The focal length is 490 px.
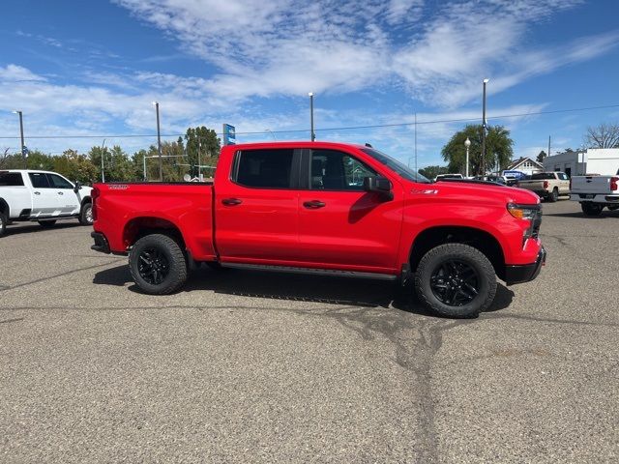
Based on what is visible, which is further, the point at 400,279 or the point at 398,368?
the point at 400,279

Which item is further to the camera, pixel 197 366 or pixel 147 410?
pixel 197 366

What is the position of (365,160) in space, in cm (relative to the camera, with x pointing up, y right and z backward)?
(80, 62, -545)

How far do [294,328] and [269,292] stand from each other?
156 cm

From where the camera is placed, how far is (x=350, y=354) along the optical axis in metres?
4.23

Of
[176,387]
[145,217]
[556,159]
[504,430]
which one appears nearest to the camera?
[504,430]

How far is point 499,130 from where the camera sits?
6812 centimetres

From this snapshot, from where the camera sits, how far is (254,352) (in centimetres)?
429

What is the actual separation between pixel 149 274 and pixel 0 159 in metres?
49.0

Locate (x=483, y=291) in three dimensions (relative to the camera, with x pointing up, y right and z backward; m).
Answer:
(-0.62, 1.81, -5.07)

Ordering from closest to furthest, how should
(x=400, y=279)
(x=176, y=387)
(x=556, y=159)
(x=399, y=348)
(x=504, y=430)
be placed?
(x=504, y=430)
(x=176, y=387)
(x=399, y=348)
(x=400, y=279)
(x=556, y=159)

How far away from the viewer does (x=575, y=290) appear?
6.40m

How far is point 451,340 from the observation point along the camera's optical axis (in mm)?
4531

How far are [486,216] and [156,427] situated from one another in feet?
11.9

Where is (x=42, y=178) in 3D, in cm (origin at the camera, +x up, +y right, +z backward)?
(162, -805, -1466)

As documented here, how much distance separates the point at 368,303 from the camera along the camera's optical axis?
5863 millimetres

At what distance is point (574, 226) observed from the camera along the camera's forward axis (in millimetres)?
14180

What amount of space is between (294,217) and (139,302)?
7.35 feet

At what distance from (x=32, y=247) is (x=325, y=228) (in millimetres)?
8466

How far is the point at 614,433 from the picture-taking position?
2.90 meters

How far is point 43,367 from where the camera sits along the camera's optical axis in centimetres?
400

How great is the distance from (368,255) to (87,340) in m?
2.97

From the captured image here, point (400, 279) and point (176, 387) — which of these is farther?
point (400, 279)
